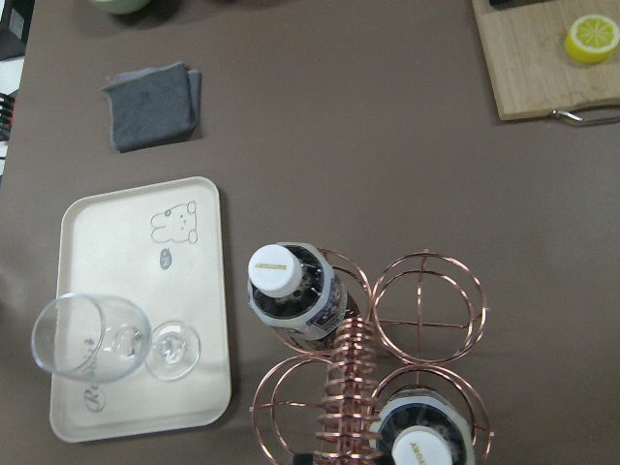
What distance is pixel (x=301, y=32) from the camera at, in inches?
About 24.6 inches.
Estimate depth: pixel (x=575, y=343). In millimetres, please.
Roughly 475 millimetres from the viewpoint.
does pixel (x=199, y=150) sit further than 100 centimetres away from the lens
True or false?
False
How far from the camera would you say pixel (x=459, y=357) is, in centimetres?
I'd estimate 48.8 centimetres.
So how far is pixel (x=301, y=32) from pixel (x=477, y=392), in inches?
Just about 20.0 inches.
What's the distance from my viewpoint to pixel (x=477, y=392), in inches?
Its depth is about 18.6 inches.
